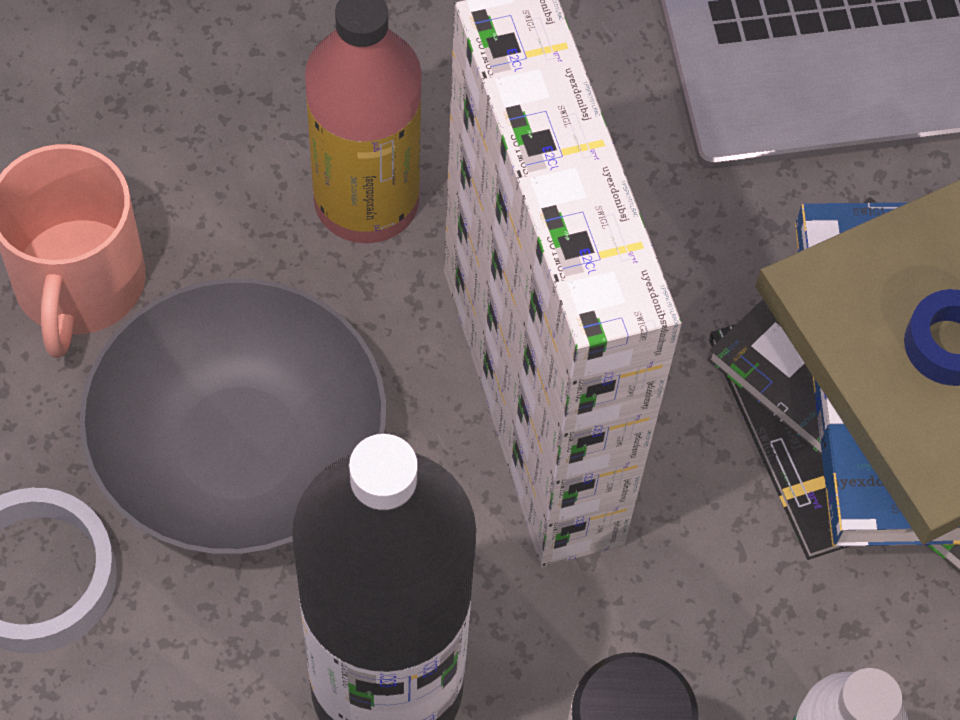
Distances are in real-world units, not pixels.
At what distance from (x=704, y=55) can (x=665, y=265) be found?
15.9 centimetres

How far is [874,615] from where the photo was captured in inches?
48.63

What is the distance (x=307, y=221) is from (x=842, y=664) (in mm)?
437

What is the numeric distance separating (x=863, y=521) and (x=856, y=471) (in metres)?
0.03

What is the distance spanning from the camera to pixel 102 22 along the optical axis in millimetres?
1409

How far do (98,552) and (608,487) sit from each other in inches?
11.81

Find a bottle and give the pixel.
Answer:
(385,584)

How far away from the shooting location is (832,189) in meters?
1.37

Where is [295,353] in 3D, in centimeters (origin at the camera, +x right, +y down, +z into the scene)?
(-11.3, -0.4, 128.3)

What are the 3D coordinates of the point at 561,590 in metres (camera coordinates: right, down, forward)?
(0.048, 0.136, 1.236)

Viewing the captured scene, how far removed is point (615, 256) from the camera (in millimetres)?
1011

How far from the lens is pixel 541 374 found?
1091 mm

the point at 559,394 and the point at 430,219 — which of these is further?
the point at 430,219

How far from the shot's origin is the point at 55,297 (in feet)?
4.02

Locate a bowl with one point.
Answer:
[226, 411]

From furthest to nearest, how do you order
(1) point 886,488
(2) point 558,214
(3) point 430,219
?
(3) point 430,219, (1) point 886,488, (2) point 558,214

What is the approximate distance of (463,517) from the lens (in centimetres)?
99.0

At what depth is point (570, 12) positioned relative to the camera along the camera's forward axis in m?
1.43

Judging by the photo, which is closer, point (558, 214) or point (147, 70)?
point (558, 214)
